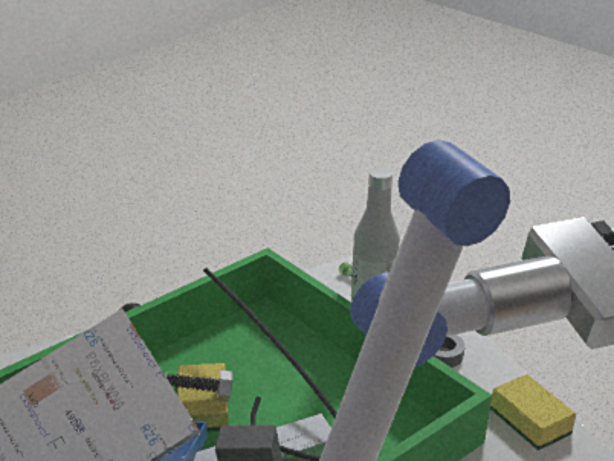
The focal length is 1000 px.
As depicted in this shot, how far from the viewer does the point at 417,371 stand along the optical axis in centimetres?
120.6

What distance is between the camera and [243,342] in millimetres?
1324

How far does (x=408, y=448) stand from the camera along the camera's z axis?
1.06m

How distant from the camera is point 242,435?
40.86 inches

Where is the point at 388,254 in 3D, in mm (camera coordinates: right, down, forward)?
(104, 31, 1285)

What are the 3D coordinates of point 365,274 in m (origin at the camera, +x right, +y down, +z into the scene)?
(0.076, 0.057, 1.301)

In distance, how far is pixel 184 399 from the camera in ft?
3.88

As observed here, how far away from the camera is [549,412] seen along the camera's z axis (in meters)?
1.17

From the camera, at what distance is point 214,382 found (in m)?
1.17

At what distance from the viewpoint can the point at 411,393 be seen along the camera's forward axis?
123.1 centimetres

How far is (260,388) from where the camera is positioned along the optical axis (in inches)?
49.11
